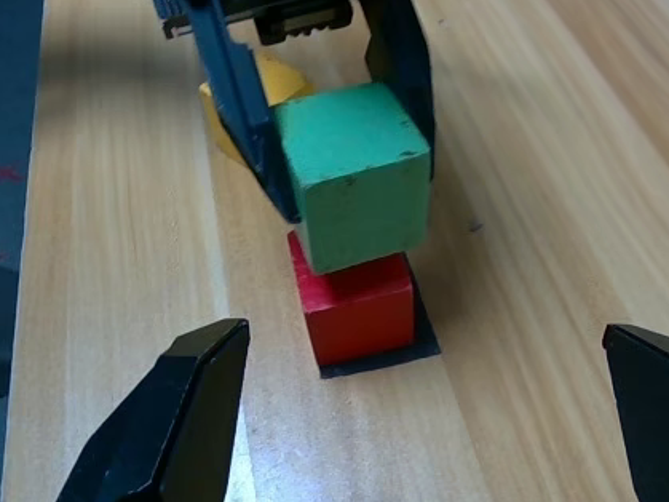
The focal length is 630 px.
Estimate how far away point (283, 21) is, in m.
0.23
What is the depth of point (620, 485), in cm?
21.9
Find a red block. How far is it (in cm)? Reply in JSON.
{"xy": [360, 310], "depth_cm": 23.0}
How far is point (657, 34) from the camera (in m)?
0.36
